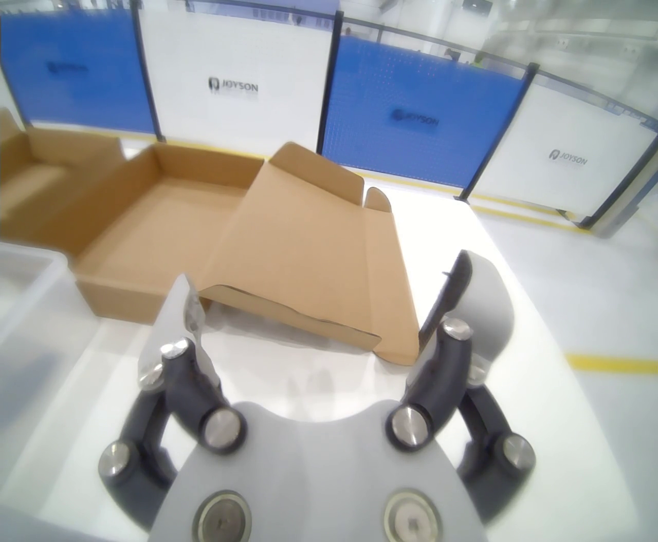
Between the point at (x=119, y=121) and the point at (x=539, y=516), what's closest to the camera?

point at (x=539, y=516)

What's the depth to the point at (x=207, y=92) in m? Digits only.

2.01

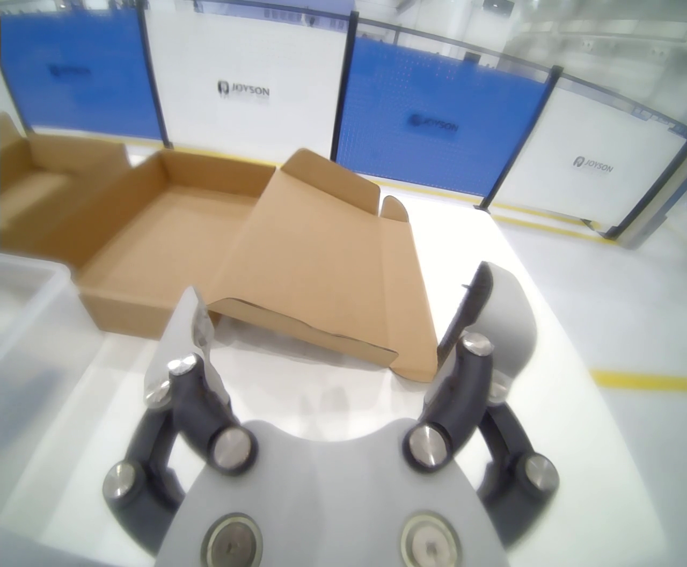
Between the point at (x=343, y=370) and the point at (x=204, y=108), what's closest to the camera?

point at (x=343, y=370)

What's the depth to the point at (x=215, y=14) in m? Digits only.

1.65

